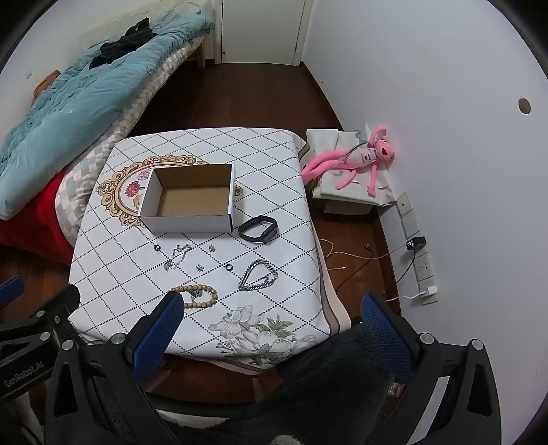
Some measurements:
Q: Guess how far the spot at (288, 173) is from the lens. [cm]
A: 50.2cm.
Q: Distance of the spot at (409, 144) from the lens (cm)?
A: 64.8cm.
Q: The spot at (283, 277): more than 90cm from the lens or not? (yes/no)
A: No.
